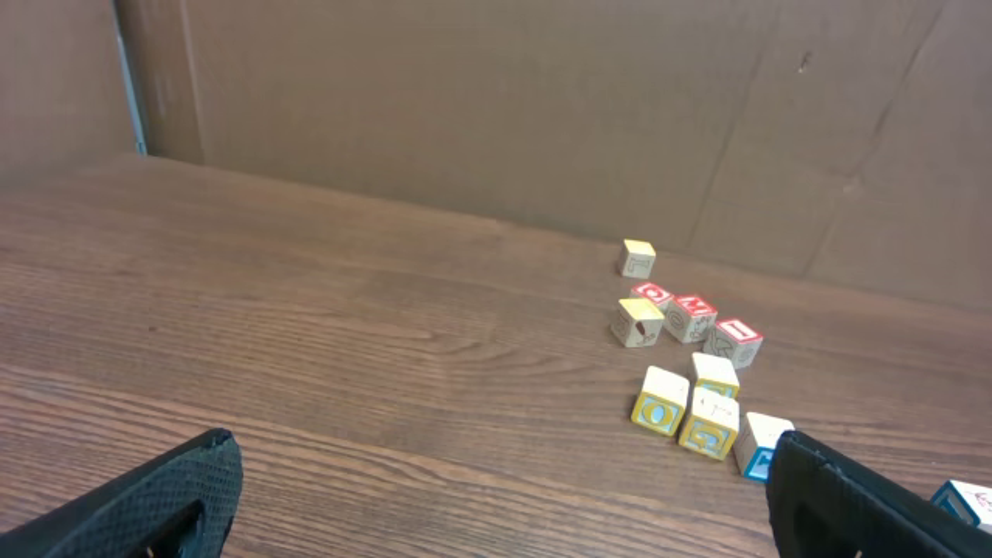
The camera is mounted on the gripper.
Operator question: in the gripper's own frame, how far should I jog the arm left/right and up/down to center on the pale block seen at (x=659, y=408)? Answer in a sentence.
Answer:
It's 10.8 centimeters right and 15.3 centimeters down in the gripper's frame.
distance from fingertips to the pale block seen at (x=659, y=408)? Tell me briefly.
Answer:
roughly 26.9 centimeters
